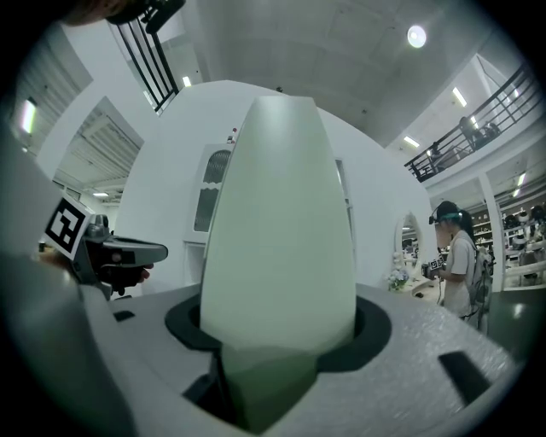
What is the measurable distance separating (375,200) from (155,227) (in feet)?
6.38

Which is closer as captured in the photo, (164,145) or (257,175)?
(257,175)

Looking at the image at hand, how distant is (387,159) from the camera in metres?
1.28

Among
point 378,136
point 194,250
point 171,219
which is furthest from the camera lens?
point 378,136

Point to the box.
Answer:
(281, 240)

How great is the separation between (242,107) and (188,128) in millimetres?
601

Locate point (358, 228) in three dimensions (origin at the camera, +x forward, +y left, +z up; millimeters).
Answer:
(975, -711, -110)

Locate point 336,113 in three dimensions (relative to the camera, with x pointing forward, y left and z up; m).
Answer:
(3.424, -2.088, 3.450)

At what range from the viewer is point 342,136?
125.7 cm

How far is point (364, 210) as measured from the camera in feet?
3.37

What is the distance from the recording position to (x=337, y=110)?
3.39 meters

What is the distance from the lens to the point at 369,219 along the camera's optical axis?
100.8 centimetres

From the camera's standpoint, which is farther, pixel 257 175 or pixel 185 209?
pixel 185 209

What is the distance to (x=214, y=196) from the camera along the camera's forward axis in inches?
27.03

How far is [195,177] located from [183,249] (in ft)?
1.40

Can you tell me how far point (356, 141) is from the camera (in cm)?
127.4

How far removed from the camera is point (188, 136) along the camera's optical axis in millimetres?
984

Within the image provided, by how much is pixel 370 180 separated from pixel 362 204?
34.0 cm
